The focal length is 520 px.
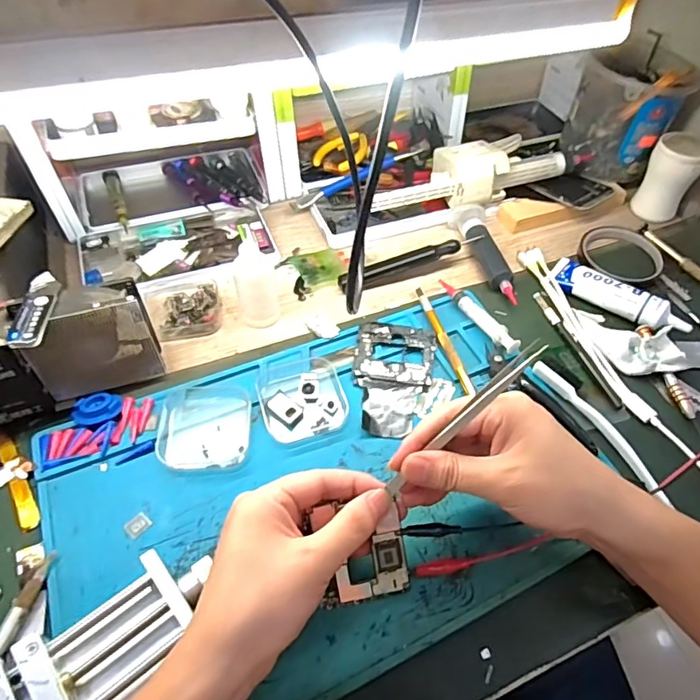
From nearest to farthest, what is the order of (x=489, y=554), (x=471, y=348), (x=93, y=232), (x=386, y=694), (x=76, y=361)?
1. (x=386, y=694)
2. (x=489, y=554)
3. (x=76, y=361)
4. (x=471, y=348)
5. (x=93, y=232)

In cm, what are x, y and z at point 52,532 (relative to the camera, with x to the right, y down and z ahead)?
(-19.1, 11.9, 35.3)

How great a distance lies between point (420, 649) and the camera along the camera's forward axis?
30.3 cm

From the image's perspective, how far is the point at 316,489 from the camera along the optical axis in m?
0.304

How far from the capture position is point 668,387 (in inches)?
16.42

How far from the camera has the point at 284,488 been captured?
29.4 cm

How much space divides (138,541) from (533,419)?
26.4cm

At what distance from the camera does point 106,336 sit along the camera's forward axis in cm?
40.2

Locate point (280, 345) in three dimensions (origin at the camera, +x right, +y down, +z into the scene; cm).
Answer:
(-5.9, -0.3, 45.6)

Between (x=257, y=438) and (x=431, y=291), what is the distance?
0.215 m

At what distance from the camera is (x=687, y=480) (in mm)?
360

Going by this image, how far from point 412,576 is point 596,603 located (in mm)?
119

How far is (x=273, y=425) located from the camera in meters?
0.397

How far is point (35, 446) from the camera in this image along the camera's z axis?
1.277 ft

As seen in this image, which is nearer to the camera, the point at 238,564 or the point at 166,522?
the point at 238,564

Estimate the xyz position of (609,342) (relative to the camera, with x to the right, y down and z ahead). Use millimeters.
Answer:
(228, -6, 435)

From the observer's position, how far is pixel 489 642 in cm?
30.5

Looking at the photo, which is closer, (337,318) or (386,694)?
(386,694)

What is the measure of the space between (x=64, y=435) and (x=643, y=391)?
452mm

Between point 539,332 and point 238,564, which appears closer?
point 238,564

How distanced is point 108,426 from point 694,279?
0.552 metres

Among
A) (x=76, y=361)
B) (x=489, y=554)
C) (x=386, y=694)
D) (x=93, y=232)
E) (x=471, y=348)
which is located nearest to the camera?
(x=386, y=694)

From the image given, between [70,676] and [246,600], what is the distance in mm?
117
